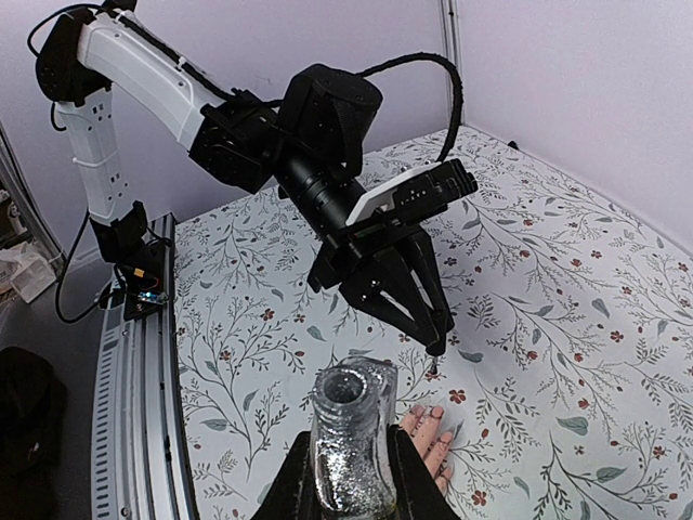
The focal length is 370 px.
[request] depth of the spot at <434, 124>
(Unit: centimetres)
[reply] Somewhere near 87.8 cm.
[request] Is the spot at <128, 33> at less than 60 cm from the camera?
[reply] Yes
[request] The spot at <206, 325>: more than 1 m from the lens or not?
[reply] No
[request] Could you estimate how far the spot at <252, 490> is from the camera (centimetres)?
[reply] Maybe 28.8 cm.
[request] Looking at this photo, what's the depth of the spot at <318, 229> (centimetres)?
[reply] I'd estimate 30.1 cm.
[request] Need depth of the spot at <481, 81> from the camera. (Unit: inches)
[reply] 29.2 in from the camera.
